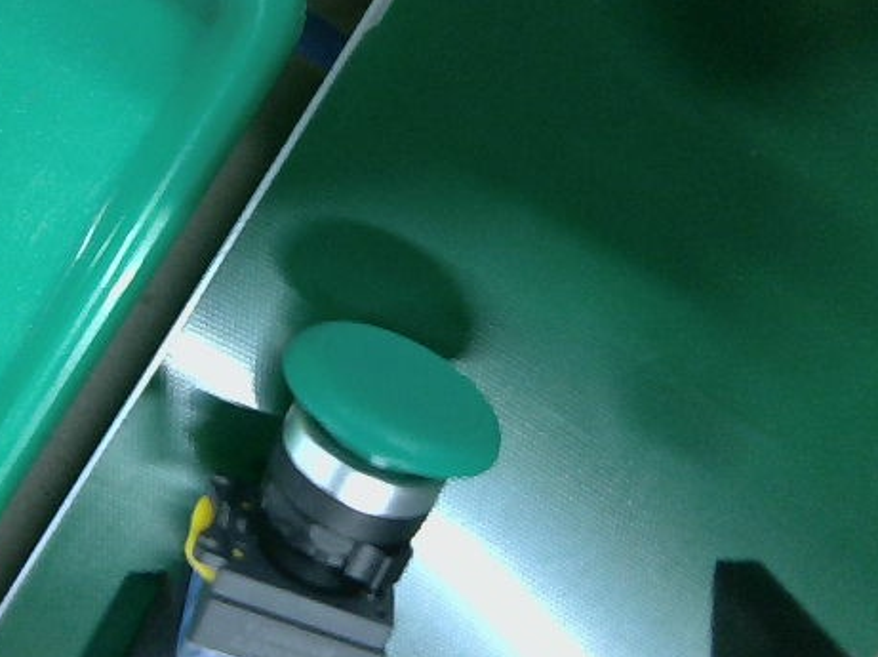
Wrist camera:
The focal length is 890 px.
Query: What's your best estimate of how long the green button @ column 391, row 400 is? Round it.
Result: It comes to about 0.04 m.
